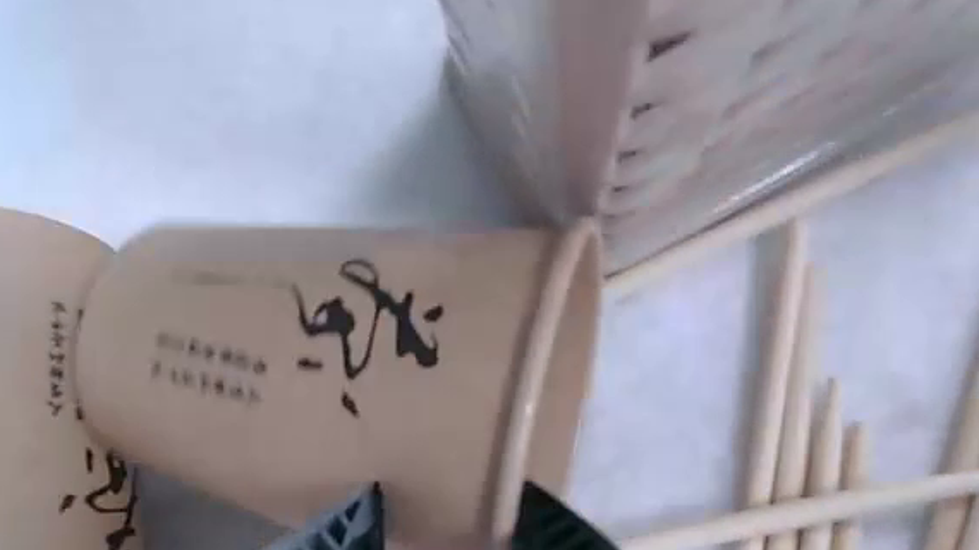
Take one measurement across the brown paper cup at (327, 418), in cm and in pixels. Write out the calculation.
Actual size ~ 9.6 cm
Edge pixels: (88, 420), (578, 416)
Size in the image = sqrt((578 - 88)**2 + (420 - 416)**2) = 490 px
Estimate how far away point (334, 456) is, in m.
0.124
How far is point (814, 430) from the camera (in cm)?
16.4
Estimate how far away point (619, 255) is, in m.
0.159
